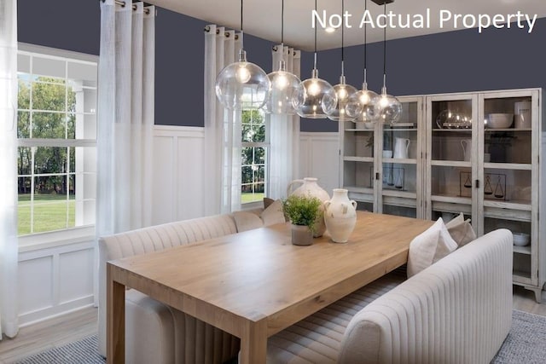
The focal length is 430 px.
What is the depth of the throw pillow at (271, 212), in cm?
355.1
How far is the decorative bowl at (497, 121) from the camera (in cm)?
393.8
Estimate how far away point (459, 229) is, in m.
2.965
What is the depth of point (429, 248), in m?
2.613
